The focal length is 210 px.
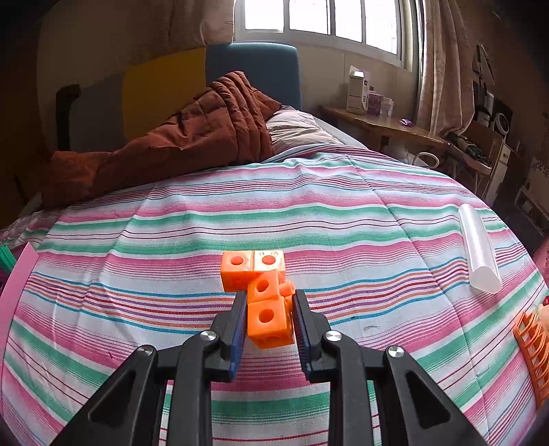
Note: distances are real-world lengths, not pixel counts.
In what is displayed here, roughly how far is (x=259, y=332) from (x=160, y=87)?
3.034 feet

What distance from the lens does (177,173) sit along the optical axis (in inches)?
12.01

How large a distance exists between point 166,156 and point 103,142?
0.749 metres

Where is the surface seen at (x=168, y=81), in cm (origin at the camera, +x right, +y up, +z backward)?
(-40.0, 62.8, -58.6)

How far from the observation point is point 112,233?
20.8 centimetres

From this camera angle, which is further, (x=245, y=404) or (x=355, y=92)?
(x=355, y=92)

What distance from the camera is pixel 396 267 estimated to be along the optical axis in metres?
0.169

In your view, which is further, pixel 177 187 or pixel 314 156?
pixel 314 156

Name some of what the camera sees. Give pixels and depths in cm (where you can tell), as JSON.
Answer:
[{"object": "orange rack", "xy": [533, 349]}, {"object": "brown quilt", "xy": [192, 137], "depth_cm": 31.7}, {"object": "clear tube", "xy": [478, 254]}]

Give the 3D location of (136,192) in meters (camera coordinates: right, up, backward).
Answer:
(-0.209, 0.074, -0.277)

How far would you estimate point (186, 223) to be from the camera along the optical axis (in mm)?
216

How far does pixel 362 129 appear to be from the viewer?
2.151ft

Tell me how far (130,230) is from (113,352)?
148 millimetres

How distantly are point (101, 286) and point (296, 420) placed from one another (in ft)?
0.639

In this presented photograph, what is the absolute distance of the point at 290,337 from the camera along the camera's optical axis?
0.319 ft

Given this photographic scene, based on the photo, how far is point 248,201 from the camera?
24.9cm

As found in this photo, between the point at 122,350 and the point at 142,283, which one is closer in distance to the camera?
the point at 122,350

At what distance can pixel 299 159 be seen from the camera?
1.149 feet
